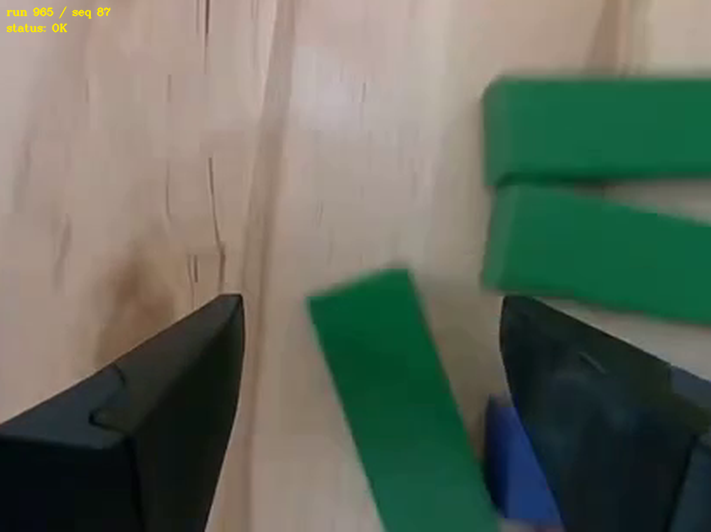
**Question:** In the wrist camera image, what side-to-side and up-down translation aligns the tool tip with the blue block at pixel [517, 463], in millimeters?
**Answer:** 32 millimetres right / 37 millimetres down.

